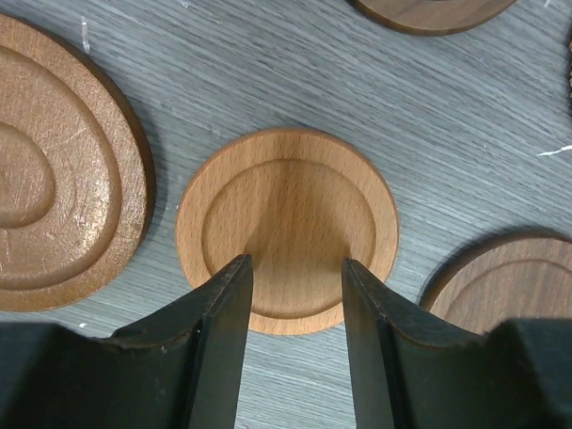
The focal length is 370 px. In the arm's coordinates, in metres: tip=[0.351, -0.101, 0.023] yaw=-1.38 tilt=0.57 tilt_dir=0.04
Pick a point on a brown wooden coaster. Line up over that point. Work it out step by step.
Brown wooden coaster: at (78, 178)
Where the gripper would land: (294, 259)
Gap right in the image ≈ -0.079 m
Gap up in the image ≈ 0.036 m
Image right, in the arm's axes = (cos(yaw), sin(yaw)) = (cos(-1.38), sin(-1.38)) = (0.190, -0.982)
Image up, in the arm's axes = (-sin(yaw), cos(yaw)) = (0.982, 0.190)
Move = gap right * image right + gap up * image up = -0.079 * (0.190, -0.982) + 0.036 * (0.982, 0.190) = (0.020, 0.084) m
New position = tip + move = (0.351, -0.101) + (0.020, 0.084) = (0.371, -0.017) m
Length of the move = sqrt(0.020^2 + 0.084^2) = 0.086 m
Already lined up (within 0.02 m)? 0.086 >= 0.02, so no
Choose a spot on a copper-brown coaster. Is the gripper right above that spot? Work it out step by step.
Copper-brown coaster: at (513, 276)
Where the gripper would land: (294, 259)
Gap right in the image ≈ 0.097 m
Gap up in the image ≈ -0.010 m
Image right, in the arm's axes = (cos(yaw), sin(yaw)) = (cos(-1.38), sin(-1.38)) = (0.190, -0.982)
Image up, in the arm's axes = (-sin(yaw), cos(yaw)) = (0.982, 0.190)
Move = gap right * image right + gap up * image up = 0.097 * (0.190, -0.982) + (-0.010) * (0.982, 0.190) = (0.009, -0.097) m
New position = tip + move = (0.351, -0.101) + (0.009, -0.097) = (0.360, -0.198) m
Length of the move = sqrt(0.009^2 + (-0.097)^2) = 0.097 m
Lined up (within 0.02 m)? 0.097 >= 0.02, so no
